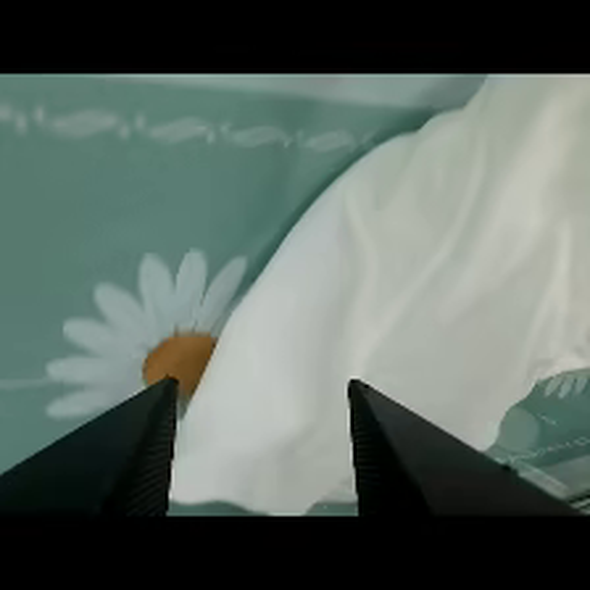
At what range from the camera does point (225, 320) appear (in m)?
0.286

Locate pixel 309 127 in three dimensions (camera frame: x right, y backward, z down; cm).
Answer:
(1.5, -26.9, -7.6)

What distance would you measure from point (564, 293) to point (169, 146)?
268 mm

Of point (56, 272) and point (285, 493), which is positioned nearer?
point (56, 272)

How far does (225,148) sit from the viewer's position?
0.253 meters

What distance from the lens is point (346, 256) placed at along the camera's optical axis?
0.988ft

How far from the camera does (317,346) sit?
31.6 cm

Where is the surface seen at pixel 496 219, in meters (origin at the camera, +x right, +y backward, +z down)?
(0.118, -0.336, -0.045)

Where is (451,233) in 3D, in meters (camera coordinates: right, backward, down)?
(0.092, -0.328, -0.037)

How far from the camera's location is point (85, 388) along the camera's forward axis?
26.5 cm

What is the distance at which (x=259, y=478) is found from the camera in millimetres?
335

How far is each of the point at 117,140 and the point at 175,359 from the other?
0.098m

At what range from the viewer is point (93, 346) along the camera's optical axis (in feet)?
0.848

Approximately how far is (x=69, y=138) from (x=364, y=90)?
12.9 cm

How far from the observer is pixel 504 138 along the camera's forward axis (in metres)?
0.320

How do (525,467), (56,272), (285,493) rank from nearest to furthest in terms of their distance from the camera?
(56,272), (285,493), (525,467)

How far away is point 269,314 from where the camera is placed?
0.965 feet

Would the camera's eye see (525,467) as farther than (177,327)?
Yes

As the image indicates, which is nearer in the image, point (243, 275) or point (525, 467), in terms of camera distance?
point (243, 275)

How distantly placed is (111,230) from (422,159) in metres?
0.150

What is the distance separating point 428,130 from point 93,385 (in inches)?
7.47

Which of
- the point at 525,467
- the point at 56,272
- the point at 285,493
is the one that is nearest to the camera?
the point at 56,272

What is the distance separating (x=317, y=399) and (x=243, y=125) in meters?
0.147
